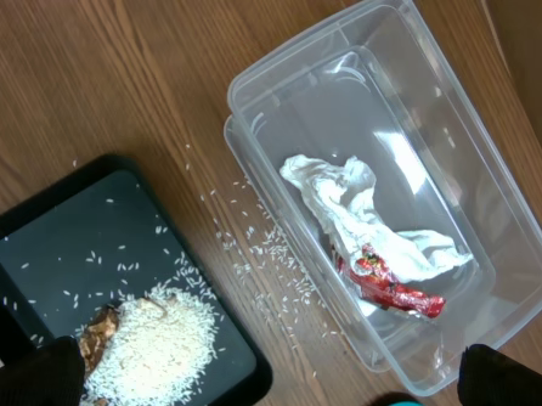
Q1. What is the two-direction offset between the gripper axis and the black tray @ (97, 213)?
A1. The sideways and vertical offset from the gripper's axis to the black tray @ (97, 213) is 17 cm to the left and 9 cm down.

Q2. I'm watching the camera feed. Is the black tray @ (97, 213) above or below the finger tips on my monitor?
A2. In the photo, the black tray @ (97, 213) is above the finger tips.

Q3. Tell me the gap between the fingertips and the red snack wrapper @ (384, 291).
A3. The fingertips are 33 cm from the red snack wrapper @ (384, 291).

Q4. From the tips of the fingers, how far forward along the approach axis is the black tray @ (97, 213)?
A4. About 28 cm, forward only.

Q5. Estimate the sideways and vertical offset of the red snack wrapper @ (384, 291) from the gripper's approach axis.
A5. In the gripper's frame, pointing the fingers straight at the red snack wrapper @ (384, 291) calls for a shift of 11 cm to the right and 17 cm down.

